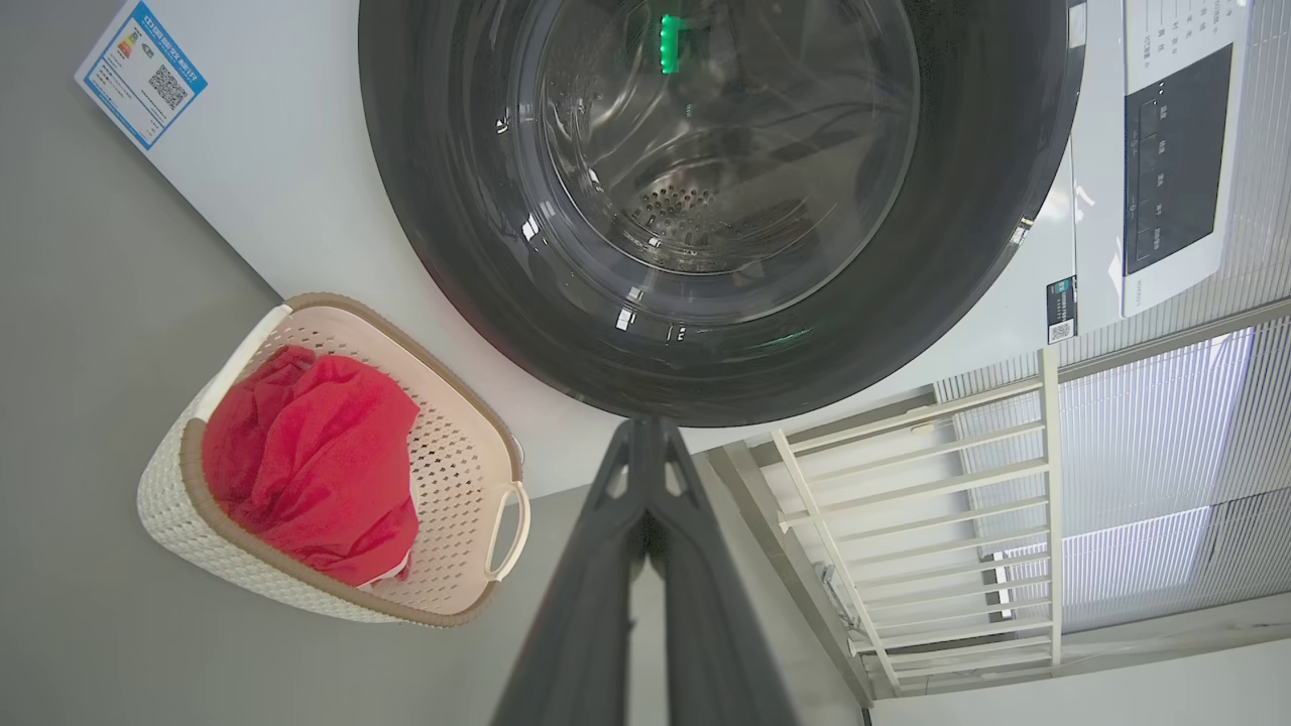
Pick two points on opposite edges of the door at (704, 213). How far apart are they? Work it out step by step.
True size ≈ 47.7 cm
Edges: (396, 213), (1039, 213)
Apparent size = 1039 - 396 = 643 px
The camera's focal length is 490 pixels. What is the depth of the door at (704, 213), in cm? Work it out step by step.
Depth = focal length × true size / apparent size = 490 × 47.7 / 643 = 36.3 cm
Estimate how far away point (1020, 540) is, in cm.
173.0
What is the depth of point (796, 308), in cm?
42.2
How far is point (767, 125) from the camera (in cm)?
38.2
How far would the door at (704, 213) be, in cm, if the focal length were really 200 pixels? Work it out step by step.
Depth = focal length × true size / apparent size = 200 × 47.7 / 643 = 14.8 cm
